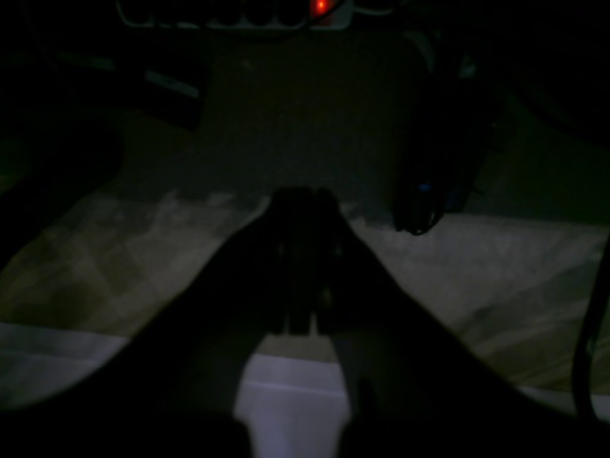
distance camera to the point at [201, 238] = 28.4 in
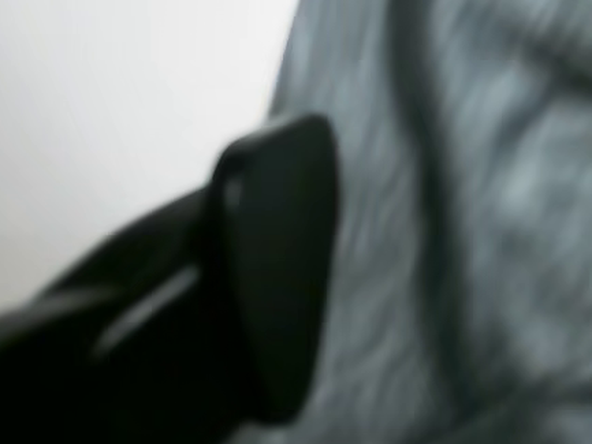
distance camera to the point at [466, 133] = 7.1 in
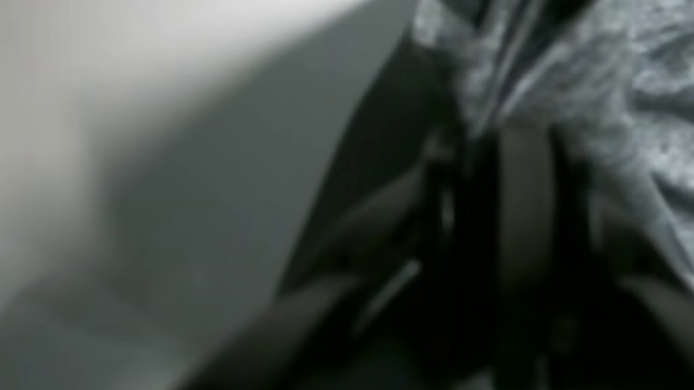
distance camera to the point at [645, 119] = 8.3 in
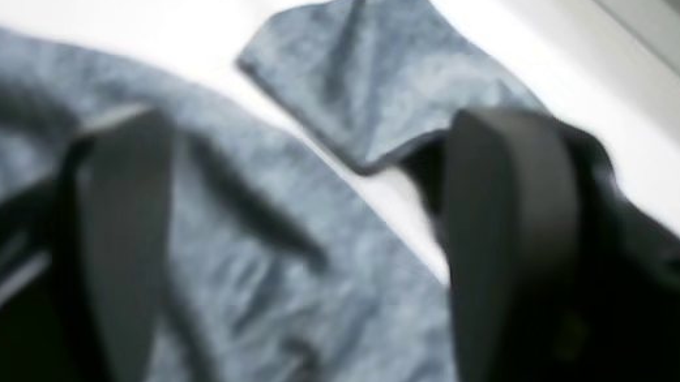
distance camera to the point at [0, 338] = 2.9 in
